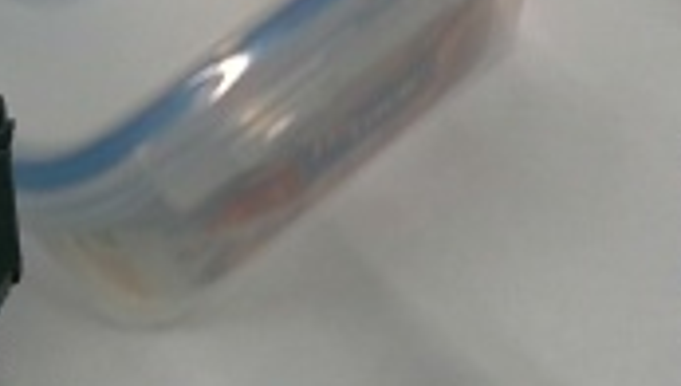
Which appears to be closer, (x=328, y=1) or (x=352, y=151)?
(x=328, y=1)

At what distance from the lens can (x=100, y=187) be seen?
0.12 m

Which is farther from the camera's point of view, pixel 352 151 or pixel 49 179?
pixel 352 151

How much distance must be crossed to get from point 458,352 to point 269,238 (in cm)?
4.3

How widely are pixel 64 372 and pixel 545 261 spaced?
0.10m

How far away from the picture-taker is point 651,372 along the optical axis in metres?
0.16

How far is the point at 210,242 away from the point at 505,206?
6.1cm

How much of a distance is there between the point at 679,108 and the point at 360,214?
7.2 cm

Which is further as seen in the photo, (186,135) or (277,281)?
(277,281)

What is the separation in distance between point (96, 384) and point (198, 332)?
2.1 centimetres

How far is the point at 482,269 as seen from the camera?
173mm

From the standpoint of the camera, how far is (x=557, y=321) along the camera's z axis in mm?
167

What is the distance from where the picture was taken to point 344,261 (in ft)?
0.57

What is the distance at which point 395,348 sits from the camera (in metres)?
0.17

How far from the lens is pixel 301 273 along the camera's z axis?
17.4 cm

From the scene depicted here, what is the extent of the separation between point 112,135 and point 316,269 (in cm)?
6.4

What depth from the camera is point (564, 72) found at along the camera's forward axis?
192 millimetres

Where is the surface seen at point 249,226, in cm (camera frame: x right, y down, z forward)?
(-1.9, 0.7, 17.9)

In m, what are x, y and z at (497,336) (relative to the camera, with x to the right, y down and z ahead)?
(0.029, 0.026, 0.167)

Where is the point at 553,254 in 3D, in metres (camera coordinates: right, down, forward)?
(0.041, 0.012, 0.174)

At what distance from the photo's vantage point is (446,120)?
0.19m
